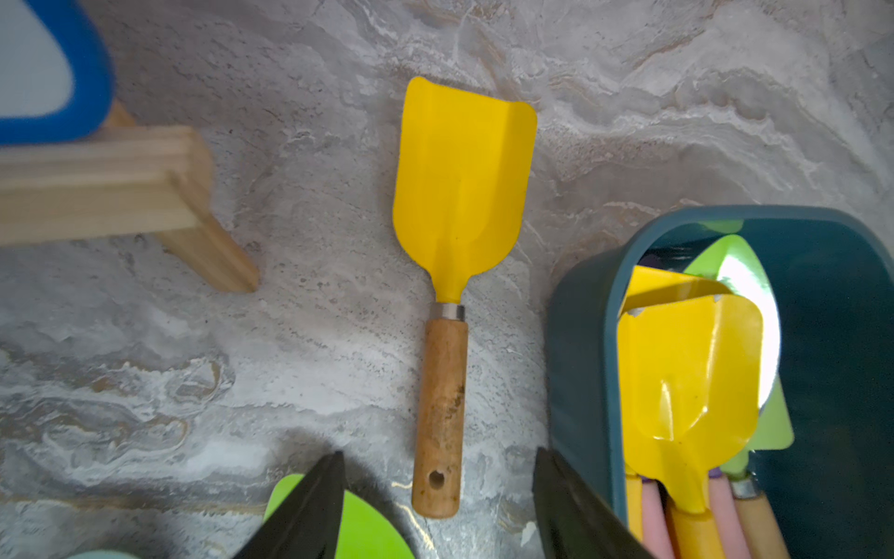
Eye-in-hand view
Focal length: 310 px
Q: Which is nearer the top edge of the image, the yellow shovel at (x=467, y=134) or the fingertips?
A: the yellow shovel at (x=467, y=134)
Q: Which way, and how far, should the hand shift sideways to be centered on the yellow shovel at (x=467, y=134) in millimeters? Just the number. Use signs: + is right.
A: 14
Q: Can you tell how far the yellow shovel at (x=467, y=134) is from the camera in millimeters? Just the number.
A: 159
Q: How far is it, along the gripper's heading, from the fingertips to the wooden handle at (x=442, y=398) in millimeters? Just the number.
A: 40
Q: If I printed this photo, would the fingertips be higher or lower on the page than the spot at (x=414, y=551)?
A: higher
